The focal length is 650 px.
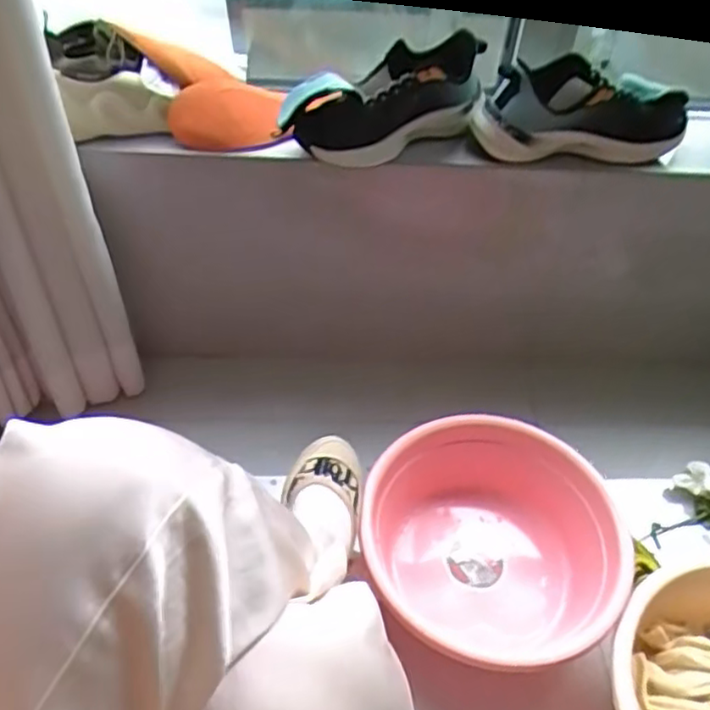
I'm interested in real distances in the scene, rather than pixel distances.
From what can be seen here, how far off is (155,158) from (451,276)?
1.556 feet

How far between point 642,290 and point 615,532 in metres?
0.64

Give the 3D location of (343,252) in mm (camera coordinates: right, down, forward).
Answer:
(-17, -154, 971)

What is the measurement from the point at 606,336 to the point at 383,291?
466mm

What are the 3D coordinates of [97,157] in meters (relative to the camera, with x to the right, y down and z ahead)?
(-0.306, -0.235, 0.770)

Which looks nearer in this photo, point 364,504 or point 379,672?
point 379,672

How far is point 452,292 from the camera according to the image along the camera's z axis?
3.419 feet

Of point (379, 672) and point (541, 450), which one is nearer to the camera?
point (379, 672)

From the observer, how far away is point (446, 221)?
916 millimetres

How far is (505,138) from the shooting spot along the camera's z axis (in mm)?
830

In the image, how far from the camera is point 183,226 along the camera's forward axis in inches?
35.31

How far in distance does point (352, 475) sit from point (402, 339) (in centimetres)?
39.8

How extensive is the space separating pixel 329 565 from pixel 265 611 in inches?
3.40

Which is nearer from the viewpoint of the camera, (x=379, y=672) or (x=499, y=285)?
(x=379, y=672)

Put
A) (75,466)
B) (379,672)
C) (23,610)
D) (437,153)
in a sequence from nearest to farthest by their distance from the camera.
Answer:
(23,610), (75,466), (379,672), (437,153)

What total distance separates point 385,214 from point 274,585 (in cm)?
67.2

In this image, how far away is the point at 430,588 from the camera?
2.741 feet

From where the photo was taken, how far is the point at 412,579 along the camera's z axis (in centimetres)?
85.5

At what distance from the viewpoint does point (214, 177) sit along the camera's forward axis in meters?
0.83

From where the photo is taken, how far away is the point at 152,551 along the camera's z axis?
24.5 centimetres

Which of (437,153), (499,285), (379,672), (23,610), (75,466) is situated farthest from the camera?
(499,285)

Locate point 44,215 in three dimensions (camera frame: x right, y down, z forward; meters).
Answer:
(-0.369, -0.166, 0.770)

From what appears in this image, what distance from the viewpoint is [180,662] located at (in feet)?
0.86
